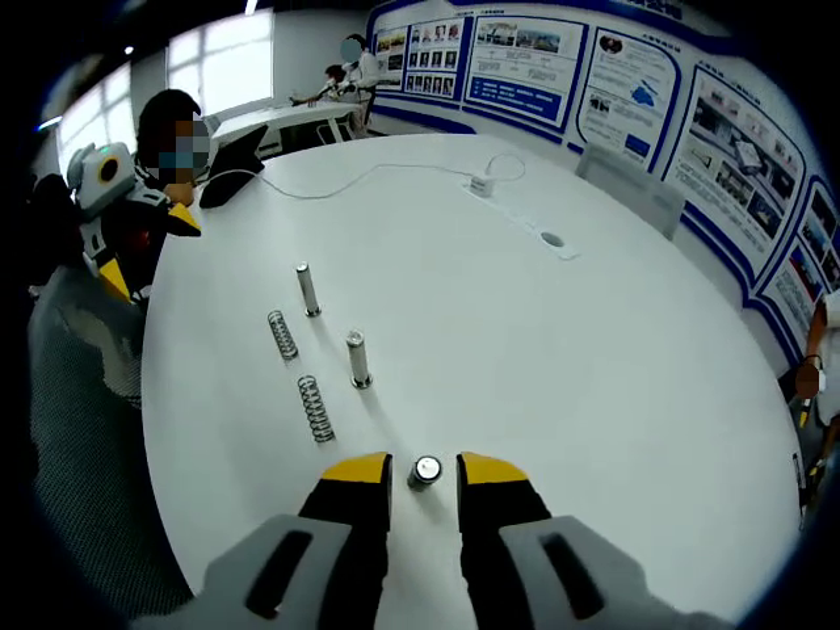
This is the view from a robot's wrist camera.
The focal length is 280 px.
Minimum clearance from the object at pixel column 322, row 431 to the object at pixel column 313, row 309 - 6.6 cm
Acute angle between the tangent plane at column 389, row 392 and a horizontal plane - 0 deg
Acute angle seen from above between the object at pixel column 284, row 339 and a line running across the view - 52 deg
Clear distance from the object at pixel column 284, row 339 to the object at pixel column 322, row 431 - 2.2 cm
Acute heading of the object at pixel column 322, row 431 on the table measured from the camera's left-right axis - 63 deg
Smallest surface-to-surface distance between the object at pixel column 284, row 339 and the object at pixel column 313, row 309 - 2.3 cm
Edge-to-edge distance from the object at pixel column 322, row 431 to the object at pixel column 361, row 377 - 2.7 cm
